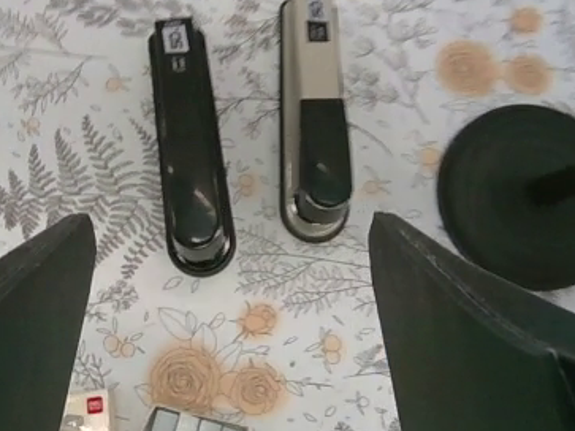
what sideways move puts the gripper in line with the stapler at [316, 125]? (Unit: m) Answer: About 0.044m to the right.
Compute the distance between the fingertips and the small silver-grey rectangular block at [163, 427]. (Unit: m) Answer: I'd put it at 0.243m.
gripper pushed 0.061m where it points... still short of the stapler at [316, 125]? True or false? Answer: True.
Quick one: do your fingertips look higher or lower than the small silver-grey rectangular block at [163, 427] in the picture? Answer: In the picture, the fingertips appear higher than the small silver-grey rectangular block at [163, 427].
